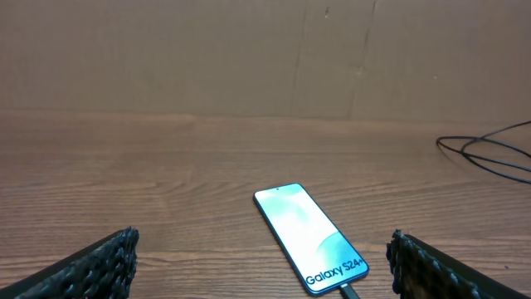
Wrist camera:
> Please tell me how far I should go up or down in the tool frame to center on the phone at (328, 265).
down: 15.7 cm
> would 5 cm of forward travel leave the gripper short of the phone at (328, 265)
yes
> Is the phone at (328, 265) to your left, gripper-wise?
no
